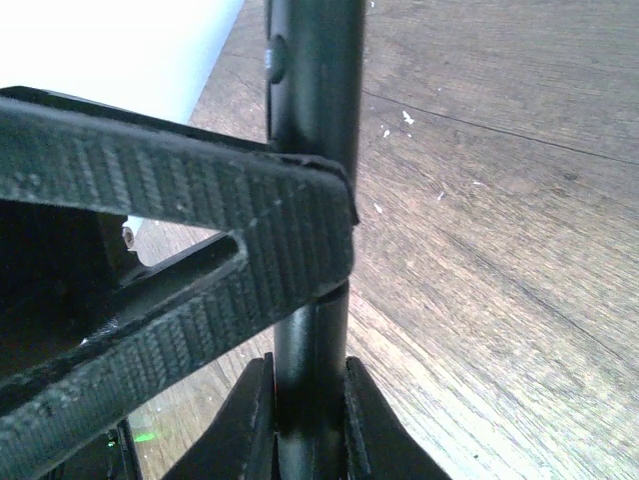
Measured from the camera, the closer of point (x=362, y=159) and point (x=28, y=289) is point (x=28, y=289).
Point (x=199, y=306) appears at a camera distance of 0.051 m.
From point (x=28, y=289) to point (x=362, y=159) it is 0.261 m.
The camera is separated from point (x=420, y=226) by 0.261 m.
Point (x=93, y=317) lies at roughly 0.089 m from the camera.
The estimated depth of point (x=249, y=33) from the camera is 0.508 m.
